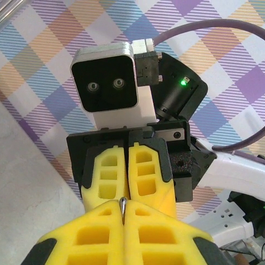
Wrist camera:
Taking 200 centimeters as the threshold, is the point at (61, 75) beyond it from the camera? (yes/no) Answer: no
